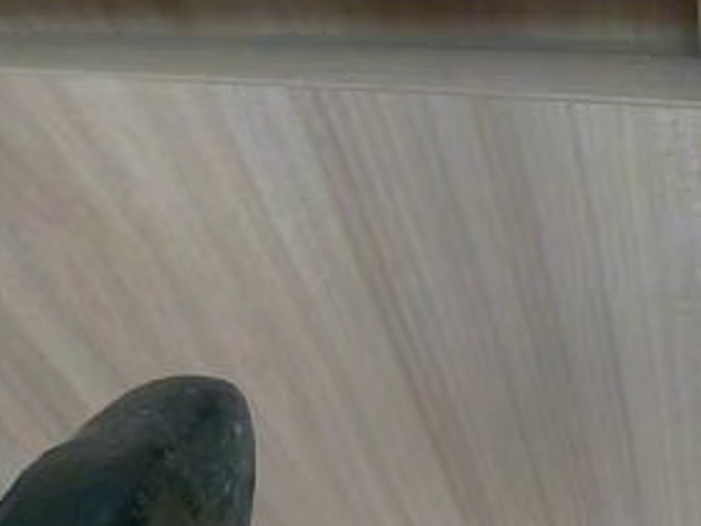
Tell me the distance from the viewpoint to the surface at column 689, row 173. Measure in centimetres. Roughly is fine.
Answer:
The depth is 22 cm.
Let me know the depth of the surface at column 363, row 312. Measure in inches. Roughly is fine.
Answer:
About 13 in from the camera.
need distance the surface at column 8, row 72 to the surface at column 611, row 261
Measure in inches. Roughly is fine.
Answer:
Close to 7 in.
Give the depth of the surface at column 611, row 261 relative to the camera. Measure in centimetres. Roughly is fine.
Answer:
It's about 25 cm away.
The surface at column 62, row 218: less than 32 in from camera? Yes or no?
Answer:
yes
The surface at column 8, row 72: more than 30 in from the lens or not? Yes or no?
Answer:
no
